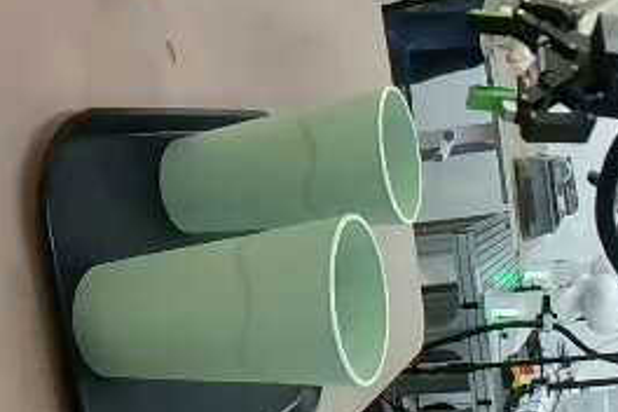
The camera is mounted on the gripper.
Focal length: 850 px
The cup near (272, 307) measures 6.8 cm across.
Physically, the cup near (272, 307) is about 16.6 cm in length.
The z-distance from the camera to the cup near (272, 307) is 38.7 cm.
